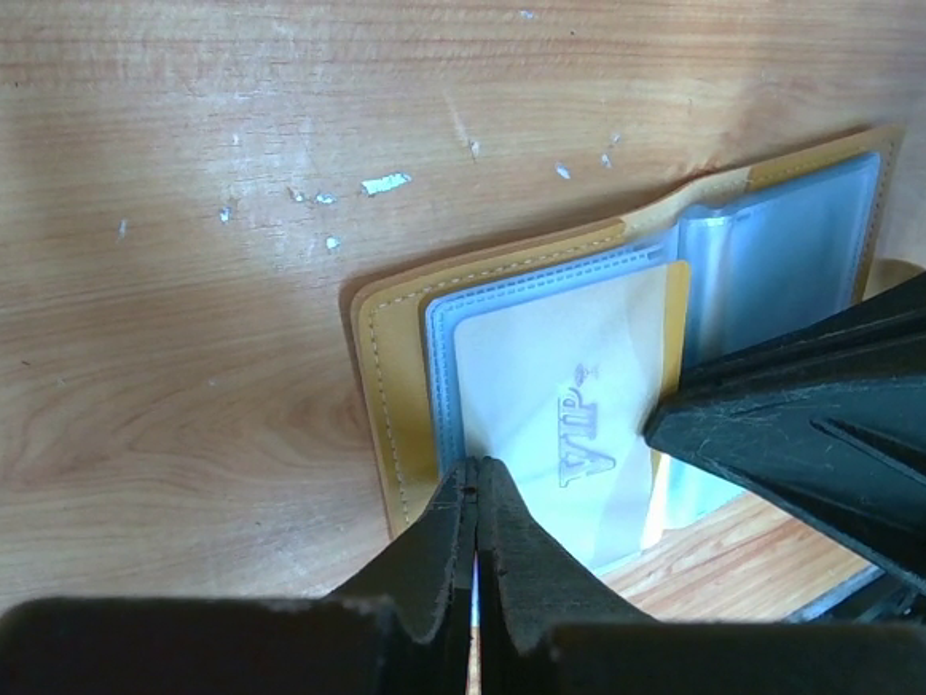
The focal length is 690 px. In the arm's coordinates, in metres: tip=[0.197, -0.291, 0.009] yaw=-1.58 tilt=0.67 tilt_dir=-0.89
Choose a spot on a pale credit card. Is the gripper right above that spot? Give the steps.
Pale credit card: pixel (558, 383)
Going straight down, the gripper lands at: (457, 454)
Offset right in the image: about 0.021 m
Offset up in the image: about 0.017 m
Image right, in the arm's axes = (cos(yaw), sin(yaw)) = (cos(-1.58), sin(-1.58)) = (-0.009, -1.000)
Image up, in the arm's axes = (-sin(yaw), cos(yaw)) = (1.000, -0.009)
Move = offset right * image right + offset up * image up = 0.021 * (-0.009, -1.000) + 0.017 * (1.000, -0.009) = (0.017, -0.021) m
Target = tip + move = (0.197, -0.291) + (0.017, -0.021) = (0.214, -0.312) m
Distance to move = sqrt(0.017^2 + (-0.021)^2) = 0.027 m
Lined up (within 0.02 m)? 0.027 >= 0.02, so no
